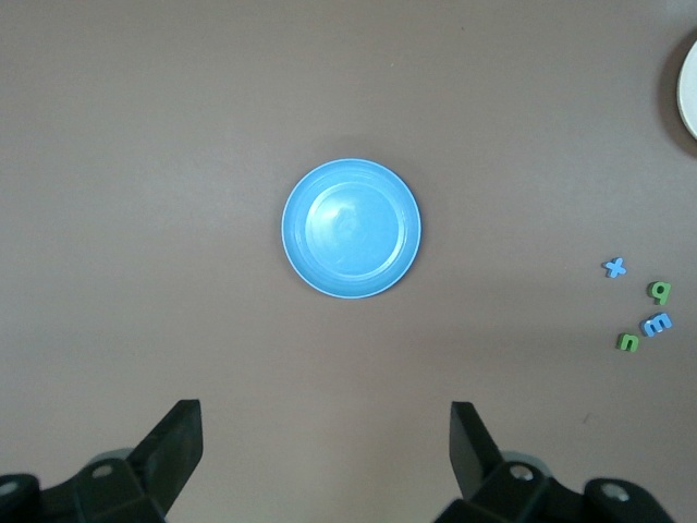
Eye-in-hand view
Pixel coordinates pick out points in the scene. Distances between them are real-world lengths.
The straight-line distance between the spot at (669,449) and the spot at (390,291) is 486 millimeters.
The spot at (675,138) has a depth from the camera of 594 millimeters.
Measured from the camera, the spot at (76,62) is 624 millimeters away.
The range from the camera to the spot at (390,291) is 632 millimeters.
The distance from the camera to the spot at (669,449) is 634 millimeters.
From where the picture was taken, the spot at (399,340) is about 638 millimeters away.
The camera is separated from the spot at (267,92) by 616 millimeters.
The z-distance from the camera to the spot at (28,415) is 677 millimeters.
